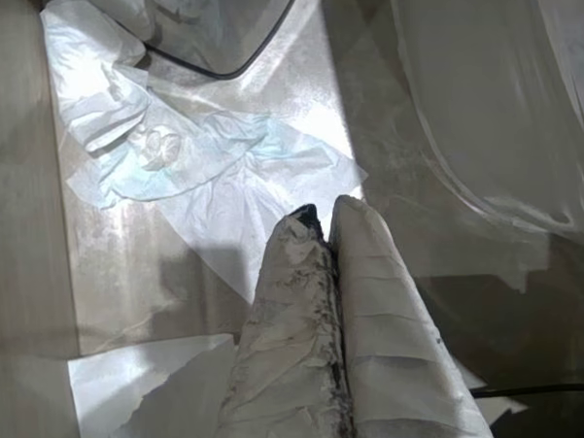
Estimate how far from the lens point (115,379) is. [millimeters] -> Point (115,379) sits 601 mm from the camera.
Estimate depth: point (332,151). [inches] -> From where the picture was taken, point (332,151) is about 25.0 in away.
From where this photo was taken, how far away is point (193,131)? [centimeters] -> Point (193,131) is at a depth of 61.1 cm.
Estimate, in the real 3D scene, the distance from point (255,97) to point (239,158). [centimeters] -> A string stretched from point (255,97) to point (239,158) would measure 6.5 cm.
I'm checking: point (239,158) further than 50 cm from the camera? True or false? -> True.
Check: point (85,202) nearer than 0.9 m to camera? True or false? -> True.
